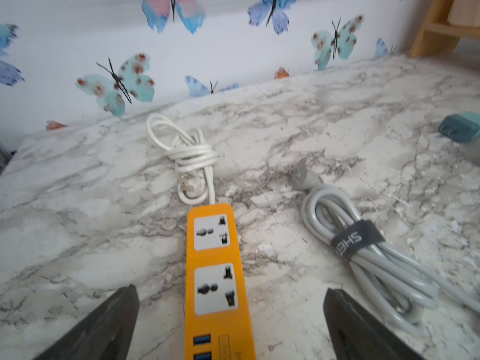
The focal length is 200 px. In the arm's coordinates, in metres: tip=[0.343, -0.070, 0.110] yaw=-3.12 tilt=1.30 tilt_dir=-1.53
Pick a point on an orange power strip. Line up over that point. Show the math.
Orange power strip: pixel (217, 329)
Where the gripper would land: (237, 338)
Gap right in the image ≈ -0.014 m
Gap up in the image ≈ 0.005 m
Image right, in the arm's axes = (cos(yaw), sin(yaw)) = (cos(-3.12), sin(-3.12)) = (-1.000, -0.022)
Image up, in the arm's axes = (-sin(yaw), cos(yaw)) = (0.022, -1.000)
Move = gap right · image right + gap up · image up = -0.014 · (-1.000, -0.022) + 0.005 · (0.022, -1.000) = (0.014, -0.005) m
New position = tip + move = (0.343, -0.070) + (0.014, -0.005) = (0.357, -0.075) m
Distance to move = √(0.014² + (-0.005)²) = 0.015 m
Lined up before the move (within 0.02 m)? 0.015 < 0.02, so yes
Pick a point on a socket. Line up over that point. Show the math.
Socket: pixel (211, 226)
Where the gripper would land: (237, 338)
Gap right in the image ≈ -0.022 m
Gap up in the image ≈ 0.085 m
Image right, in the arm's axes = (cos(yaw), sin(yaw)) = (cos(-3.12), sin(-3.12)) = (-1.000, -0.022)
Image up, in the arm's axes = (-sin(yaw), cos(yaw)) = (0.022, -1.000)
Move = gap right · image right + gap up · image up = -0.022 · (-1.000, -0.022) + 0.085 · (0.022, -1.000) = (0.024, -0.085) m
New position = tip + move = (0.343, -0.070) + (0.024, -0.085) = (0.367, -0.155) m
Distance to move = √(0.024² + (-0.085)²) = 0.088 m
Lined up before the move (within 0.02 m)? 0.088 ≥ 0.02, so no
